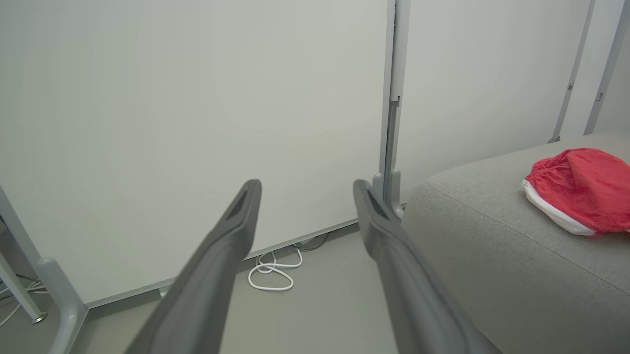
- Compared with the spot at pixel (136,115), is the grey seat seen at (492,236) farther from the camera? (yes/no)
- no
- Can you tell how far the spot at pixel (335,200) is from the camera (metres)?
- About 0.836 m from the camera.
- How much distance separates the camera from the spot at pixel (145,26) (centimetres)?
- About 47.6 cm from the camera.
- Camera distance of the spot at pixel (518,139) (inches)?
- It's 45.5 in away.
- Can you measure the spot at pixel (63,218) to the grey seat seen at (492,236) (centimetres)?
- Around 90.8 cm.
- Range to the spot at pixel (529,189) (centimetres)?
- Approximately 42.6 cm.
